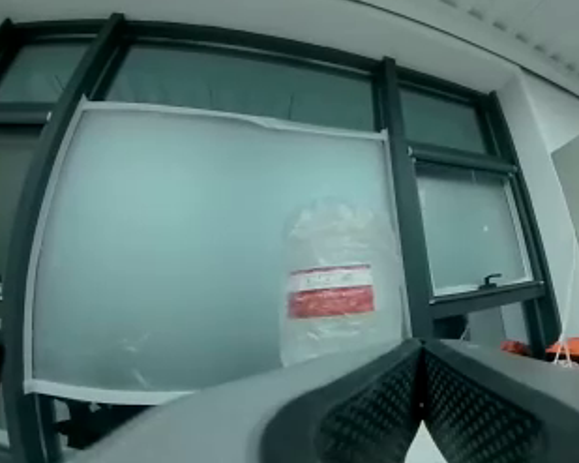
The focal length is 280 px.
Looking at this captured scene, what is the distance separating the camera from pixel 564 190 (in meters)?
1.044

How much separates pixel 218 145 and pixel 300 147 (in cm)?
38.7

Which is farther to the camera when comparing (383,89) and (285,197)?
(383,89)

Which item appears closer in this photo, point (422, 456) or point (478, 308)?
point (422, 456)

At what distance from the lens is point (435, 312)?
1138mm

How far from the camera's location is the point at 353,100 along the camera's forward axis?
1.605 m

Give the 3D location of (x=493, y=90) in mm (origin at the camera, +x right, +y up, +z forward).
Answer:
(1479, 1104, 1598)

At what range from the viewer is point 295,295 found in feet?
2.011

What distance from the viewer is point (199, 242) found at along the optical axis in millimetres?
1226

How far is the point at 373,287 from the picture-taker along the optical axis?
0.571 meters

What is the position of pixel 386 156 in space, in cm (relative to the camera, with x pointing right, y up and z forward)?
(49.6, 40.1, 140.6)

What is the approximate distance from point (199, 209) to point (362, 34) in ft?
4.308

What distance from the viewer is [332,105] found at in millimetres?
1578

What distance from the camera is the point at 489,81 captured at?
4.999 ft

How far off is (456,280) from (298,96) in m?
1.347

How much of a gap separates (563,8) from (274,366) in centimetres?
278.3

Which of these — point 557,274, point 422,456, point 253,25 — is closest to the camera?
point 422,456

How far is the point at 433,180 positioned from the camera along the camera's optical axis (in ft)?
4.595

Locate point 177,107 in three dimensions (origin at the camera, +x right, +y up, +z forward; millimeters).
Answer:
(-582, 578, 1394)

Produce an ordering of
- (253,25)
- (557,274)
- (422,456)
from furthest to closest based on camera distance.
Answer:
(253,25)
(557,274)
(422,456)

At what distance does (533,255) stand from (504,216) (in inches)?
12.20

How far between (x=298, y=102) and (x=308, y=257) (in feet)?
4.054

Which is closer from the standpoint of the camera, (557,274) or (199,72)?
(557,274)
